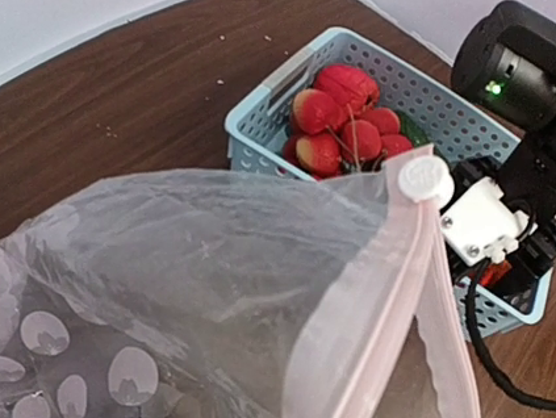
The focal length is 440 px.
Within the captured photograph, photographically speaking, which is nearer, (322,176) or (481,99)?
(481,99)

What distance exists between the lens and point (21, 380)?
0.259 m

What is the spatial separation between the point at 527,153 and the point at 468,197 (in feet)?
0.179

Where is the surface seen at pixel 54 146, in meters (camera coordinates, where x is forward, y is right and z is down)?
(0.390, -0.216, -0.063)

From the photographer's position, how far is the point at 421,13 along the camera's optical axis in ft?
2.122

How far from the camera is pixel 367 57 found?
1.489ft

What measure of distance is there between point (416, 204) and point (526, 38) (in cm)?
16.5

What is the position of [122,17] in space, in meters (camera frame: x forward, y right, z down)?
(0.517, -0.202, -0.249)

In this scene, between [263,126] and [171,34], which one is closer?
[263,126]

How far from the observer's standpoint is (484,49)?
23.1cm

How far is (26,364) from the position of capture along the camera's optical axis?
0.262 meters

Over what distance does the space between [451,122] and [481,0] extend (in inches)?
10.92

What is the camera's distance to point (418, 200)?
120 millimetres

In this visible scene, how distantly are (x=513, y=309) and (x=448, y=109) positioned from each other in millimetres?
233

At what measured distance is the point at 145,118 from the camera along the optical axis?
42.9cm

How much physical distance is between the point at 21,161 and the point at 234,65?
0.851ft

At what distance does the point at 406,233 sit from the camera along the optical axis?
0.361ft

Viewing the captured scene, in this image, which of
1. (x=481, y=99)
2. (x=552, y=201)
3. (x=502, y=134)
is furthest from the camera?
(x=502, y=134)

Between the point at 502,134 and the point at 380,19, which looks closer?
the point at 502,134

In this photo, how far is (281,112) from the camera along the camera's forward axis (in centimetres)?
42.0

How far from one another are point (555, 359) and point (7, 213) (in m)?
0.549

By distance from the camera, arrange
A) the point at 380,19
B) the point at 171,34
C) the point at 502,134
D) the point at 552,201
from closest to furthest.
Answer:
the point at 552,201 → the point at 502,134 → the point at 171,34 → the point at 380,19

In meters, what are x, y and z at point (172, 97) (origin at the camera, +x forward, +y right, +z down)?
(0.453, -0.112, -0.118)
